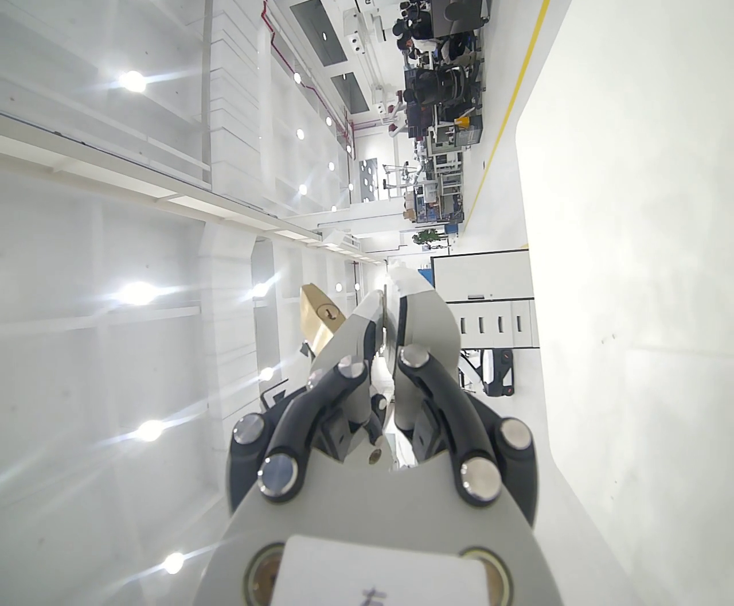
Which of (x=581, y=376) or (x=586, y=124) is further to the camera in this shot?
(x=581, y=376)

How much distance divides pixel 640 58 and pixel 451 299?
2.259 meters

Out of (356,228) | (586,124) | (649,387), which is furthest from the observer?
(356,228)

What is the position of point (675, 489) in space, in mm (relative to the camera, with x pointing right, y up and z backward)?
(222, -150, -192)

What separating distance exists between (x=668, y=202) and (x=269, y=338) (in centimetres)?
495.7

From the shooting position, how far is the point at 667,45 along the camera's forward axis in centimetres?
15.8

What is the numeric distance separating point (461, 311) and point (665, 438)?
2.209m

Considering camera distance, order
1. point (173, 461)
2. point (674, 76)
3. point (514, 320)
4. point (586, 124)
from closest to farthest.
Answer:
point (674, 76)
point (586, 124)
point (514, 320)
point (173, 461)

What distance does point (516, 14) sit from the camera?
2244 mm

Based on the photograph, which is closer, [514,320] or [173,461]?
[514,320]

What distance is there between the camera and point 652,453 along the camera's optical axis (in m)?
0.221

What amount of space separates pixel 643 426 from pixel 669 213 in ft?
0.593

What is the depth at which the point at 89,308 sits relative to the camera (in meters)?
2.299

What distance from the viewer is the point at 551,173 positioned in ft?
1.220

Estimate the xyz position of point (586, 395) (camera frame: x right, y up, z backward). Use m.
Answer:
(0.255, -0.128, -0.340)

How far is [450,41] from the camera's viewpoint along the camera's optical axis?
12.277 ft

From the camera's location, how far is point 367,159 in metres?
6.898

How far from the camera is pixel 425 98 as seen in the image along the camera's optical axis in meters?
4.148

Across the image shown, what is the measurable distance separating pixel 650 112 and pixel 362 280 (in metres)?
7.394

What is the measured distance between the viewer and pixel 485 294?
7.692ft

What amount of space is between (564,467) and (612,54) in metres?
0.536

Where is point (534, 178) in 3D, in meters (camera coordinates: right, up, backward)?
(0.243, 0.181, -0.436)
